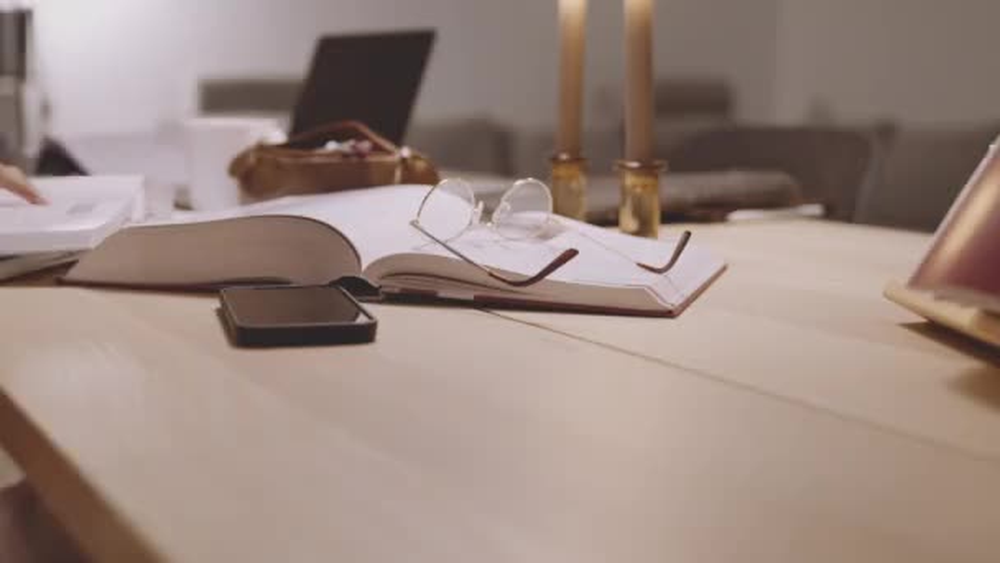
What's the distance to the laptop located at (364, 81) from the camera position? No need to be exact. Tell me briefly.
I'd estimate 1660 mm.
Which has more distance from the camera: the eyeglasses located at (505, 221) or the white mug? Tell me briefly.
the white mug
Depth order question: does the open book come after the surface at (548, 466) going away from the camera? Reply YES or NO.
YES
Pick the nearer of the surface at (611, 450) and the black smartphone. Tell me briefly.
The surface at (611, 450) is closer to the camera.
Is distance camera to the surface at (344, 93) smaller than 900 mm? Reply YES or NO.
NO
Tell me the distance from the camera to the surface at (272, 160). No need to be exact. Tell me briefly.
About 1271 mm from the camera.
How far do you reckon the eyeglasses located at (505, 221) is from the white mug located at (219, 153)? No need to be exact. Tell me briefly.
I'd say 455 mm.
